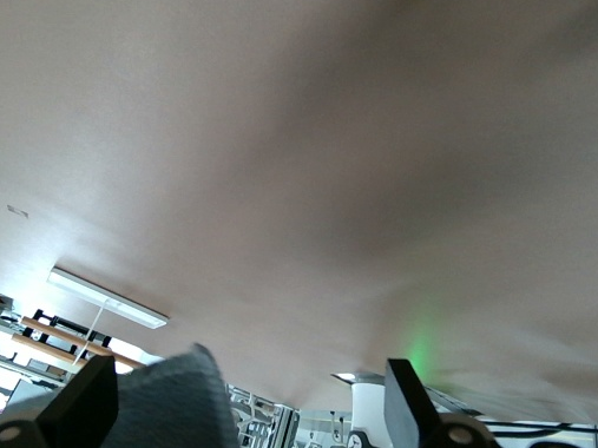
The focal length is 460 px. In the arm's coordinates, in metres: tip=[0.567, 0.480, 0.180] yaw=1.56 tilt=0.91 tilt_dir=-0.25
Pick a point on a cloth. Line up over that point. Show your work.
Cloth: pixel (171, 429)
Going straight down, the gripper lands at: (354, 52)
Offset right in the picture ≈ -0.024 m
Offset up in the picture ≈ -0.009 m
Picture right, in the arm's axes = (cos(yaw), sin(yaw)) = (cos(1.56), sin(1.56)) = (0.011, 1.000)
Picture up, in the arm's axes = (-sin(yaw), cos(yaw)) = (-1.000, 0.011)
Move = offset right × picture right + offset up × picture up = -0.024 × (0.011, 1.000) + (-0.009) × (-1.000, 0.011) = (0.009, -0.024) m
Target = tip + move = (0.567, 0.480) + (0.009, -0.024) = (0.576, 0.456) m
Distance to move = √(0.009² + (-0.024)²) = 0.026 m
Already lined up (within 0.02 m)? 0.026 ≥ 0.02, so no
